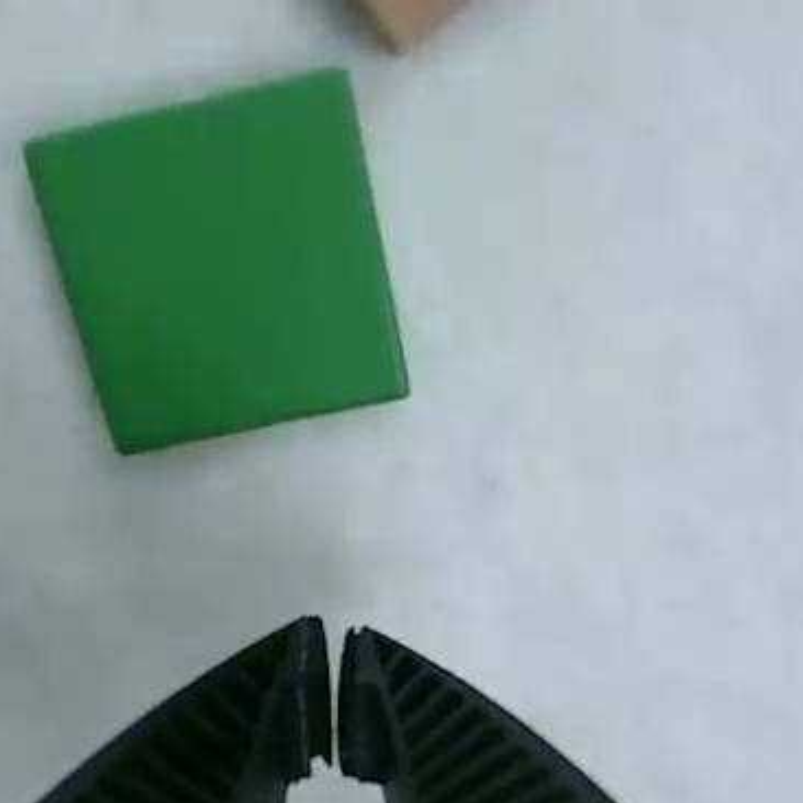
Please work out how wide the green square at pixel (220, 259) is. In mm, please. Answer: About 35 mm
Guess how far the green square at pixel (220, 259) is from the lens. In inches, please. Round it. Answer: About 4 in
